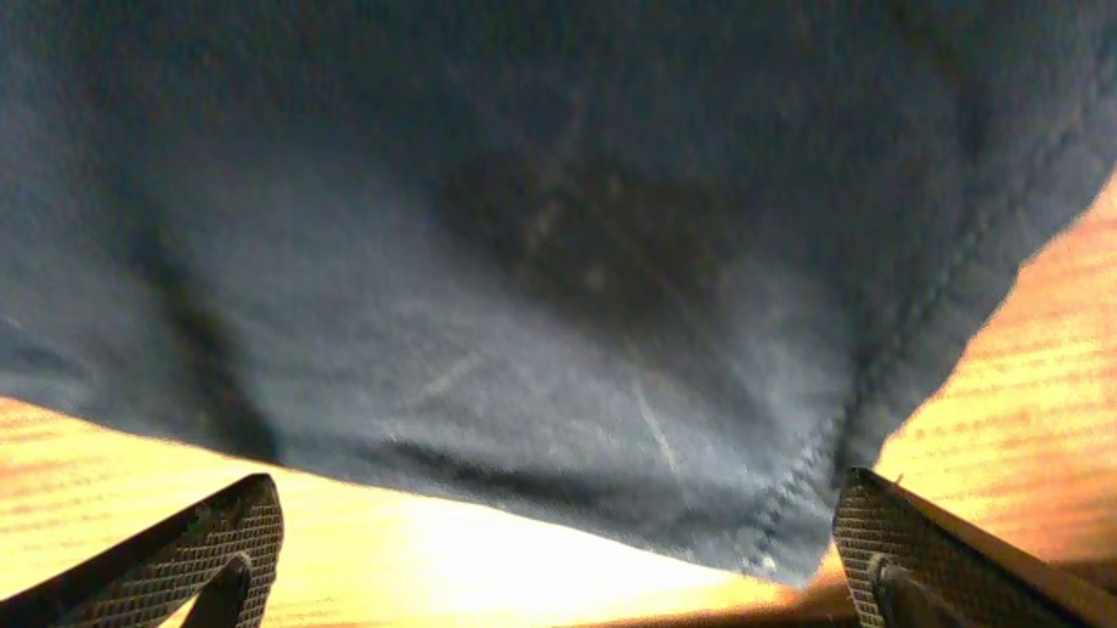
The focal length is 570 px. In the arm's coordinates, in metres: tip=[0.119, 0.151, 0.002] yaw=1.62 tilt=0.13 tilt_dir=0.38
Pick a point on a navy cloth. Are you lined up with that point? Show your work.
Navy cloth: at (552, 260)
Going straight down, the gripper lands at: (549, 463)
Error right in the image ≈ 0.000 m
Error up in the image ≈ 0.042 m
Image right, in the arm's axes = (cos(yaw), sin(yaw)) = (cos(1.62), sin(1.62)) = (-0.049, 0.999)
Image up, in the arm's axes = (-sin(yaw), cos(yaw)) = (-0.999, -0.049)
Move = error right * image right + error up * image up = 0.000 * (-0.049, 0.999) + 0.042 * (-0.999, -0.049) = (-0.042, -0.002) m
Goal = tip + move = (0.119, 0.151) + (-0.042, -0.002) = (0.077, 0.149) m
Length of the move = sqrt((-0.042)^2 + (-0.002)^2) = 0.042 m
Lined up (within 0.02 m)? 0.042 >= 0.02, so no
